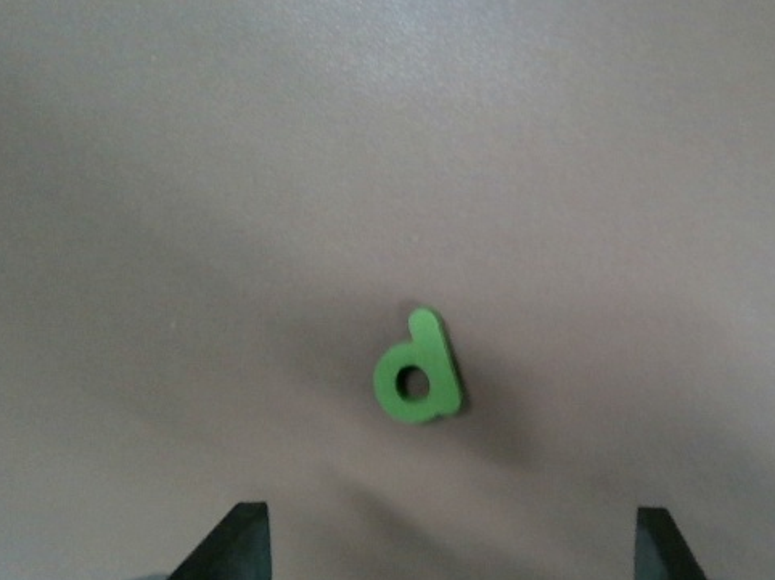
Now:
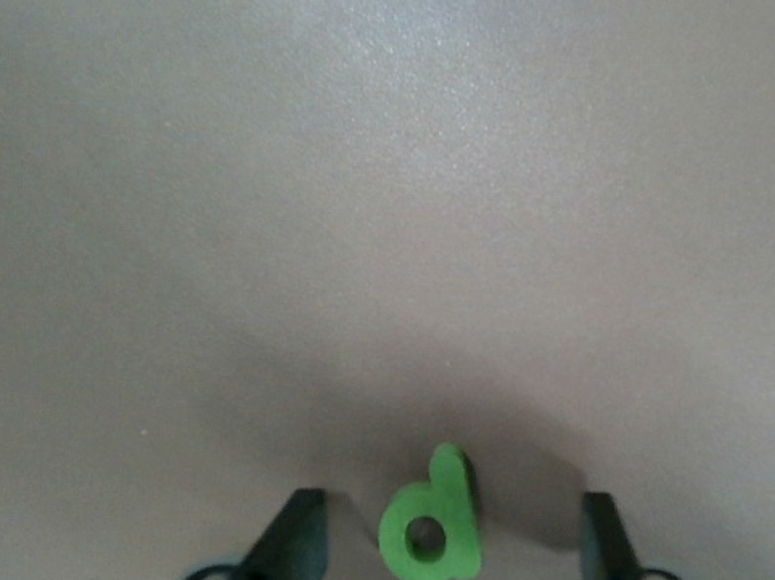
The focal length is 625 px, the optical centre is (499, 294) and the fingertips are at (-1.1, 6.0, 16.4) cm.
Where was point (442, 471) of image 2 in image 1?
[421, 328]
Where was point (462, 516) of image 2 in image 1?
[440, 362]
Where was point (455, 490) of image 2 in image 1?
[433, 342]
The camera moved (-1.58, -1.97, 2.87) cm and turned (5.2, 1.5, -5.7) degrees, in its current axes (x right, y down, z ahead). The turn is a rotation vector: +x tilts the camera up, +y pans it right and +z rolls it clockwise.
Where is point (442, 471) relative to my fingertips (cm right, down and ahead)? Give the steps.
Same point in image 1: (421, 328)
Lens distortion: small
With the camera's turn undone = (421, 328) rotated by (-5.2, -1.5, 5.7) degrees = (398, 377)
Parallax in y = 377 - 471 = -94 px
Pixels from centre = 377 - 294 = 83 px
Depth = (focal length · move down - pixels from centre · move ahead) / parallax = (625 · (-1.97) - 83 · 2.87) / (-94) = (-1231.25 - 238.21) / (-94) = -1469.46 / (-94) = 15.6 cm
Right of the camera = (x - centre x) · depth / focal length = (442 - 499) · 15.6 / 625 = -1.4 cm
Down from the camera = (y - centre y) · depth / focal length = (471 - 294) · 15.6 / 625 = 4.4 cm
Offset = (right, down, depth) - fingertips = (-1.4, 4.4, 15.6) - (-1.1, 6.0, 16.4) = (-0.3, -1.6, -0.8) cm
Between the fingers? maybe
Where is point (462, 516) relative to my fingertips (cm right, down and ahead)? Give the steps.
Same point in image 1: (440, 362)
Lens distortion: small
With the camera's turn undone = (440, 362) rotated by (-5.2, -1.5, 5.7) degrees = (413, 413)
Parallax in y = 413 - 516 = -103 px
Pixels from centre = 413 - 294 = 119 px
Depth = (focal length · move down - pixels from centre · move ahead) / parallax = (625 · (-1.97) - 119 · 2.87) / (-103) = (-1231.25 - 341.53) / (-103) = -1572.78 / (-103) = 15.3 cm
Right of the camera = (x - centre x) · depth / focal length = (462 - 499) · 15.3 / 625 = -0.9 cm
Down from the camera = (y - centre y) · depth / focal length = (516 - 294) · 15.3 / 625 = 5.4 cm
Offset = (right, down, depth) - fingertips = (-0.9, 5.4, 15.3) - (-1.1, 6.0, 16.4) = (0.2, -0.6, -1.1) cm
Between the fingers? yes
